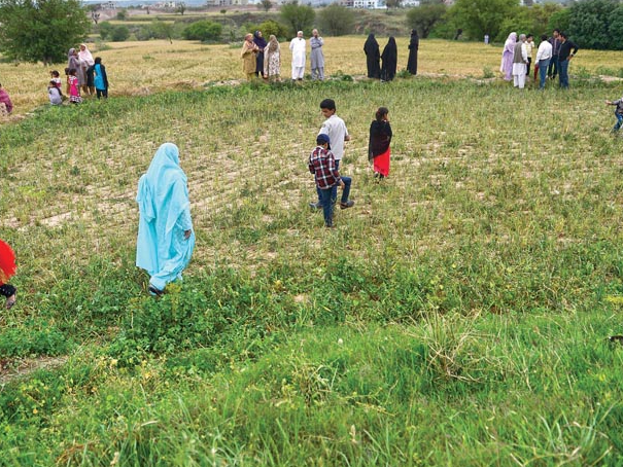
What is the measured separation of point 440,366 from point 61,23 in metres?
44.1

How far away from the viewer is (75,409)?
14.0 ft

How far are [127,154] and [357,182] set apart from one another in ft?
18.7

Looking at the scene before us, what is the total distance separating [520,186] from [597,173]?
168cm

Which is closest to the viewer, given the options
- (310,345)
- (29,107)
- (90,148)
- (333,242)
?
(310,345)

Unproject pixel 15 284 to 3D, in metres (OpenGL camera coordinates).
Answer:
(-3.68, -0.64, -6.65)

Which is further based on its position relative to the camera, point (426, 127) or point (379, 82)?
point (379, 82)

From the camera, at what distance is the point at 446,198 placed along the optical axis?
29.7 feet

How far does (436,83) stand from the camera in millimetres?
19851

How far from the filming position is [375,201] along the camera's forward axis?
912cm

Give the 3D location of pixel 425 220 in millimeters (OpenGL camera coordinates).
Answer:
(1679, 193, -8181)

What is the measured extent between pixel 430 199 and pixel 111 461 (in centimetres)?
690

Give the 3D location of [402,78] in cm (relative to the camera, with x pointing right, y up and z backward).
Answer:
(343, 591, -2093)

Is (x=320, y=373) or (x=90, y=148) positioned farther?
(x=90, y=148)

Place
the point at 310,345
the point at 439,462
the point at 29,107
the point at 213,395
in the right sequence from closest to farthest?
the point at 439,462, the point at 213,395, the point at 310,345, the point at 29,107

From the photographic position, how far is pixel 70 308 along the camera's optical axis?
241 inches

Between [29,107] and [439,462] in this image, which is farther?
[29,107]

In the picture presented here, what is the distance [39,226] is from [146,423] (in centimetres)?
626

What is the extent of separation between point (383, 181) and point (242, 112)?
7.24 m

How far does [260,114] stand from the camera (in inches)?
616

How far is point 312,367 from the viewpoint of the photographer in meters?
4.39

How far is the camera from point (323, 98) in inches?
690

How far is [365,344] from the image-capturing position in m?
4.91
